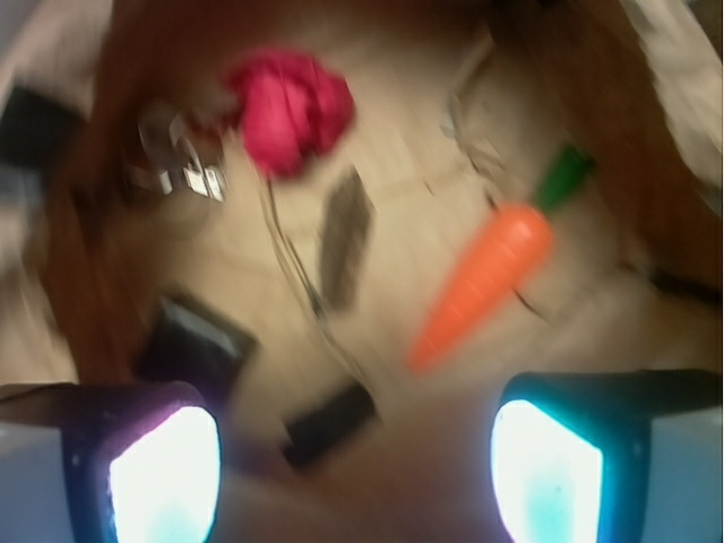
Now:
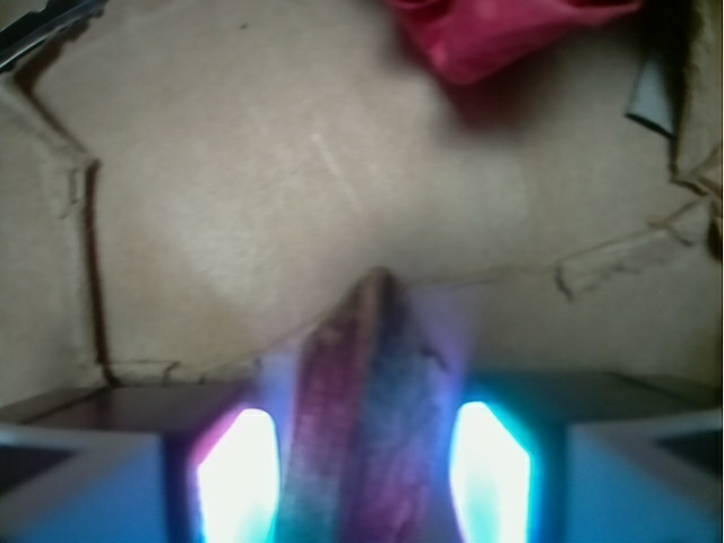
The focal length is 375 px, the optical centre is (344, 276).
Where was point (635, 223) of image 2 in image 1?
[447, 170]
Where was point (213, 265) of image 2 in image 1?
[312, 200]
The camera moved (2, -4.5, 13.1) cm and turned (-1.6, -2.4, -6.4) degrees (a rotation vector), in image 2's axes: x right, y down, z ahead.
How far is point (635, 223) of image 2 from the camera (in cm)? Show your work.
Same point in image 1: (447, 170)
Lens distortion: too large to triangulate
Estimated depth ≈ 5.9 cm
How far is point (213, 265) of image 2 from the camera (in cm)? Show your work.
Same point in image 1: (312, 200)
Lens distortion: small
Without the rotation = (312, 200) rotated by (1.6, 2.4, 6.4) degrees = (337, 187)
Parallax in x = 337 − 213 = 124 px
Pixels from centre = 337 − 344 = -7 px
Depth = (focal length × move right − pixels from centre × move ahead) ÷ parallax = (375 × 2 − (-7) × 13.1) ÷ 124 = (750 − (-91.7)) ÷ 124 = 841.7 ÷ 124 = 6.8 cm
